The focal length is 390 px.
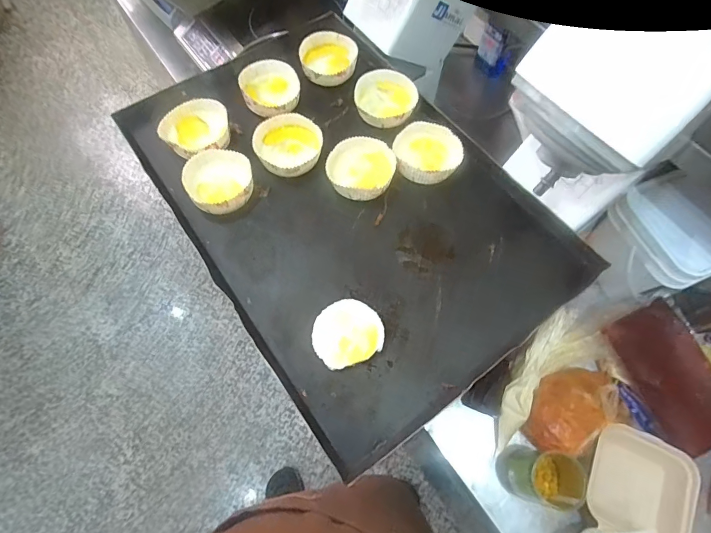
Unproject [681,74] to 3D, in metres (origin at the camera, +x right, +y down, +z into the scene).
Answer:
(0.240, -0.141, 0.290)

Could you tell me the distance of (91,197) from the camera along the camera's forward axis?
70.77 inches

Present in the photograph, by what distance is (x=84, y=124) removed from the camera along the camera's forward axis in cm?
195.8

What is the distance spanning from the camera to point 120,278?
5.334ft

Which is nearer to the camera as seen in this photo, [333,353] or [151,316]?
[333,353]

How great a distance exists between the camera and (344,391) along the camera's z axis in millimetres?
440

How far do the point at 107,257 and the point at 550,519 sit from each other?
1765 mm

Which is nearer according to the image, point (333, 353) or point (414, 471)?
point (333, 353)

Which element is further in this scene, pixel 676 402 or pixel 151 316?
pixel 151 316

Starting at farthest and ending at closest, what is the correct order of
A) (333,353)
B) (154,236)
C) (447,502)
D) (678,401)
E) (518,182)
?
(154,236) → (447,502) → (678,401) → (518,182) → (333,353)

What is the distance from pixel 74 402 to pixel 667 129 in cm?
177.8

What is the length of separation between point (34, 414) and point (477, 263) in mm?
1666

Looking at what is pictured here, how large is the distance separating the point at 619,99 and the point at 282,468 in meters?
1.40

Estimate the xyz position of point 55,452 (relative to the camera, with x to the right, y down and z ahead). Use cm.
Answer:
(-103.6, 64.3, 136.4)

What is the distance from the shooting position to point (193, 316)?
1559 millimetres

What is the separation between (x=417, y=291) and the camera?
49.6 cm

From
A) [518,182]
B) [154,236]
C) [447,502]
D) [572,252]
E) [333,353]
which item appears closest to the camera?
[333,353]

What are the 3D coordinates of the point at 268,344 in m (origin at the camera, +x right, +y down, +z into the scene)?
(-0.101, 0.090, 0.458)

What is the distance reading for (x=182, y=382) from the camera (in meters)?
1.46

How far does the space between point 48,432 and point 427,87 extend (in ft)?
5.41

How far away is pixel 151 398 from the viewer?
1432 millimetres

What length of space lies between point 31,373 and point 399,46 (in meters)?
1.68

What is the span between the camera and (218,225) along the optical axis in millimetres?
528
